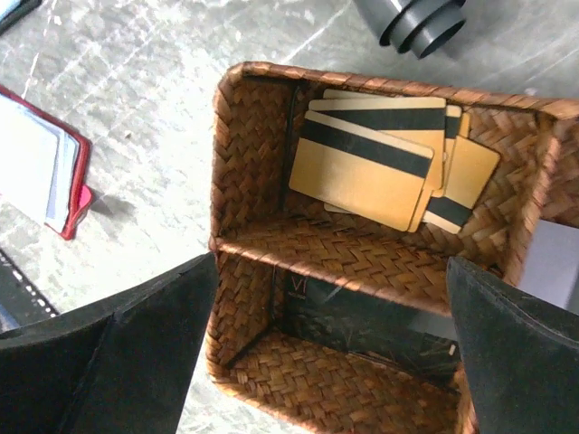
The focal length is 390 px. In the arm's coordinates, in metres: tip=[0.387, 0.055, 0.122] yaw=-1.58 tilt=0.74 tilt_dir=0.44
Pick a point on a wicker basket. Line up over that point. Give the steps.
Wicker basket: at (325, 389)
Spot straight below the gripper: (399, 210)
Error right in the image ≈ -0.036 m
Error up in the image ≈ -0.110 m
Image right, in the arm's axes = (cos(yaw), sin(yaw)) = (cos(-1.58), sin(-1.58)) = (-0.009, -1.000)
Image up, in the arm's axes = (-sin(yaw), cos(yaw)) = (1.000, -0.009)
Move = error right × image right + error up × image up = -0.036 × (-0.009, -1.000) + (-0.110) × (1.000, -0.009) = (-0.110, 0.037) m
Target = tip + move = (0.387, 0.055) + (-0.110, 0.037) = (0.277, 0.092) m
Length of the move = √((-0.110)² + 0.037²) = 0.116 m
Lined up before the move (within 0.02 m)? 0.116 ≥ 0.02, so no
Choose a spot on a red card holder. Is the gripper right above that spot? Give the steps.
Red card holder: at (80, 199)
Spot straight below the gripper: (399, 210)
Error right in the image ≈ -0.297 m
Error up in the image ≈ -0.011 m (as if seen from straight overhead; perspective puts the point's pixel above the landing spot)
Image right, in the arm's axes = (cos(yaw), sin(yaw)) = (cos(-1.58), sin(-1.58)) = (-0.009, -1.000)
Image up, in the arm's axes = (-sin(yaw), cos(yaw)) = (1.000, -0.009)
Move = error right × image right + error up × image up = -0.297 × (-0.009, -1.000) + (-0.011) × (1.000, -0.009) = (-0.008, 0.297) m
Target = tip + move = (0.387, 0.055) + (-0.008, 0.297) = (0.379, 0.352) m
Length of the move = √((-0.008)² + 0.297²) = 0.297 m
Lined up (within 0.02 m)? 0.297 ≥ 0.02, so no
